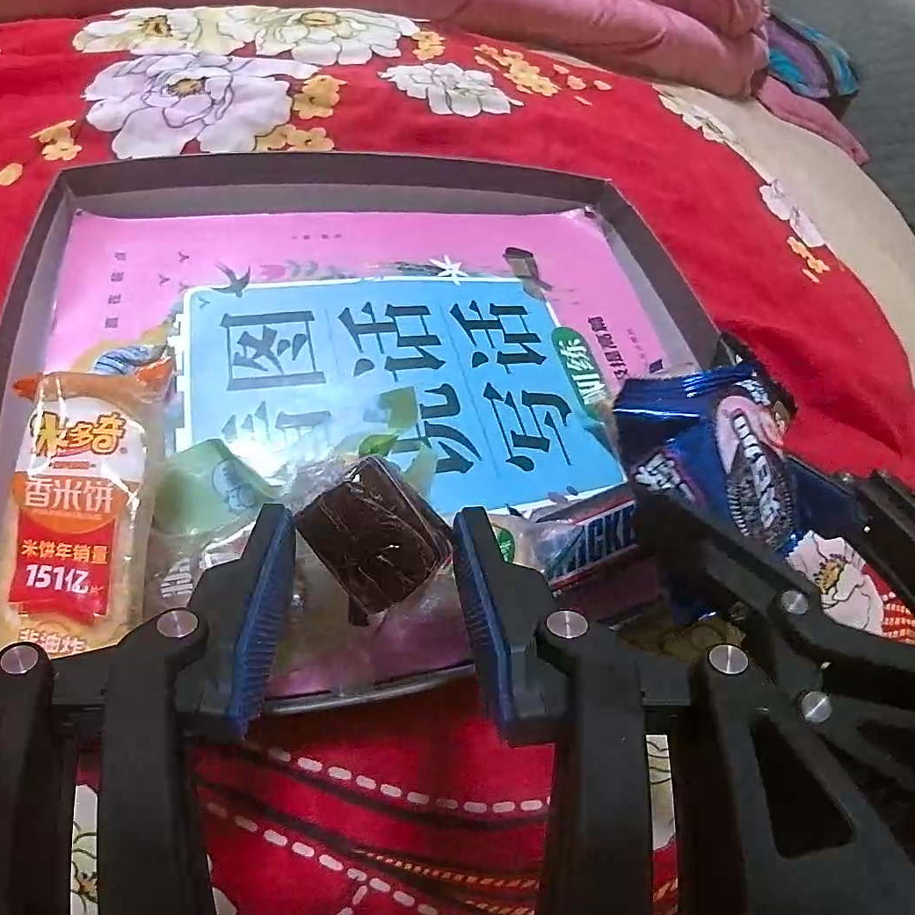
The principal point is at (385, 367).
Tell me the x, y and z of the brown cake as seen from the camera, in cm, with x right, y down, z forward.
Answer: -0.1, 3.1, 10.6
